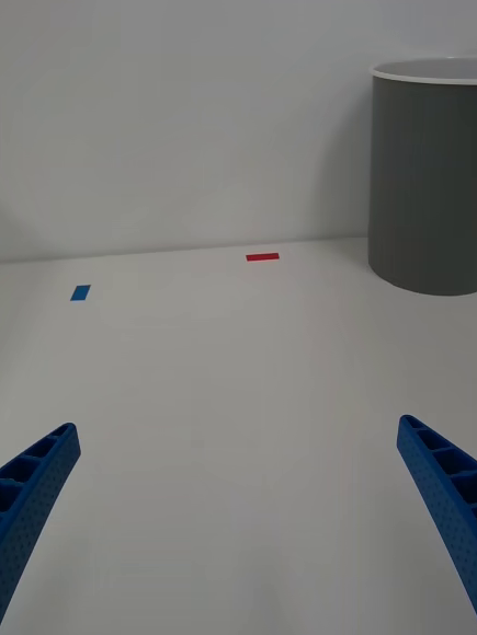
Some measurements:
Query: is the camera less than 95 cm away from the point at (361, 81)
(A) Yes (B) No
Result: A
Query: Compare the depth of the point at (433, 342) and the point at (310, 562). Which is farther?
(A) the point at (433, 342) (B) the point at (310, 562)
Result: A
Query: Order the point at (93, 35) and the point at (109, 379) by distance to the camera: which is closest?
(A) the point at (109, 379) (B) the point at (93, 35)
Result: A
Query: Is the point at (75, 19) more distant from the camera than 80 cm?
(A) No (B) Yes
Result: A
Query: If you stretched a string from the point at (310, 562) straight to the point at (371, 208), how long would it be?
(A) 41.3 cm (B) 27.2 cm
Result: A
